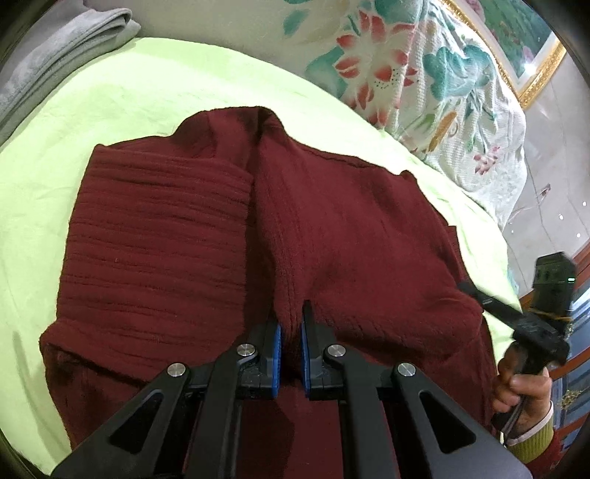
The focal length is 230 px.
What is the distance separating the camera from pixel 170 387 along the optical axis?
0.053 metres

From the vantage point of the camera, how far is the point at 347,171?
21.8 centimetres

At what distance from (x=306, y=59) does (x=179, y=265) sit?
0.362 m

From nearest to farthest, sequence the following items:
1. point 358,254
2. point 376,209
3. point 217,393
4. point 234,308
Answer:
point 217,393 → point 234,308 → point 358,254 → point 376,209

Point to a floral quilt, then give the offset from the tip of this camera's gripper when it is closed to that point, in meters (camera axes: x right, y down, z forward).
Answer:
(406, 74), offset (0.209, -0.342, 0.151)

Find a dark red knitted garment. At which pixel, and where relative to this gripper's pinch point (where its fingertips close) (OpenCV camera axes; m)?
(166, 240), offset (-0.067, -0.038, -0.017)

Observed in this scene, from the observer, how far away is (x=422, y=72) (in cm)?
27.5

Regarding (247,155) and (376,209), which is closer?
(247,155)

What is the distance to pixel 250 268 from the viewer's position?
128 millimetres

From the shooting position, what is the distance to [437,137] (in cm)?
39.0

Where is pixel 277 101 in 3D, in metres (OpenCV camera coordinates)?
(-0.015, -0.183, 0.248)

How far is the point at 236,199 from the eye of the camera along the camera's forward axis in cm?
14.1

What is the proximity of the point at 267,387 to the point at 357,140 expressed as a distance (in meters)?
0.334

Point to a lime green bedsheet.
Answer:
[111, 111]

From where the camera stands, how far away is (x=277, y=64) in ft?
0.930

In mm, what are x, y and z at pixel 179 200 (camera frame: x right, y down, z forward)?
(-65, -27, 122)

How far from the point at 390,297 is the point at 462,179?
571mm

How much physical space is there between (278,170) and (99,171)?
0.127 metres

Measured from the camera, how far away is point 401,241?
0.207m

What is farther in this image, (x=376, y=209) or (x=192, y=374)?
(x=376, y=209)
